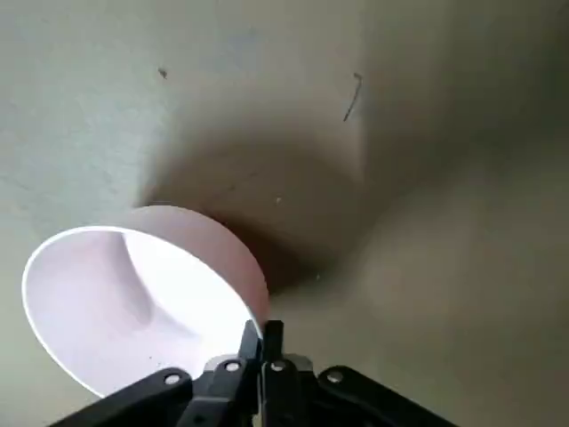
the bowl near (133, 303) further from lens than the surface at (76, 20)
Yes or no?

yes

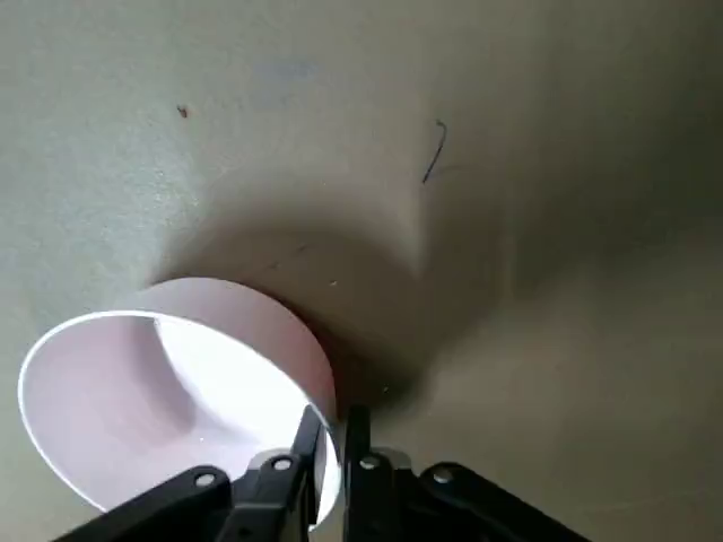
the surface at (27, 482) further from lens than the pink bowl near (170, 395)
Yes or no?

yes

